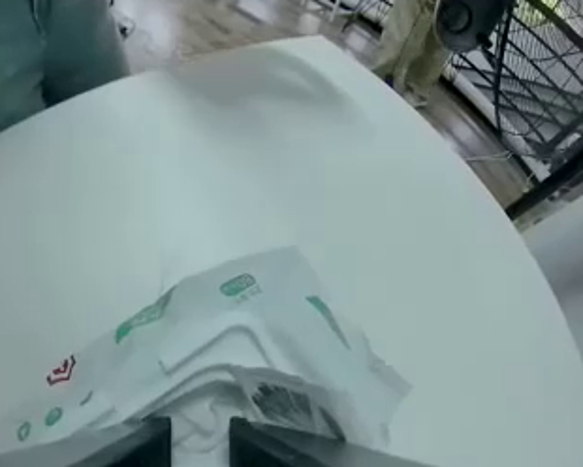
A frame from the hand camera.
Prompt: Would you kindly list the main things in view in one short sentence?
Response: There is a white table, a plastic package with green and red markings, dark gripper jaws, a black wire-caged fan, a wood-look floor and parts of people's clothing.

Prompt: From the camera, how far is the pack seen at 170,330 in centimeters?
Response: I'd estimate 9.5 centimeters.

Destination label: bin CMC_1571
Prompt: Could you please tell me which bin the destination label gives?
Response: Bin CMC_1571

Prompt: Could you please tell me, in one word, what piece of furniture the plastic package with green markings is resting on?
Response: Table

Prompt: which of pixel 119,234 and pixel 296,322 does the camera see from farther away
Response: I think pixel 119,234.

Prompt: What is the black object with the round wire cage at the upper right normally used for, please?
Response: Blowing air to cool people

Prompt: Tell me the distance between the pack seen at 170,330 and pixel 296,322. Use centimeters.
Response: Best guess: 5.0 centimeters.

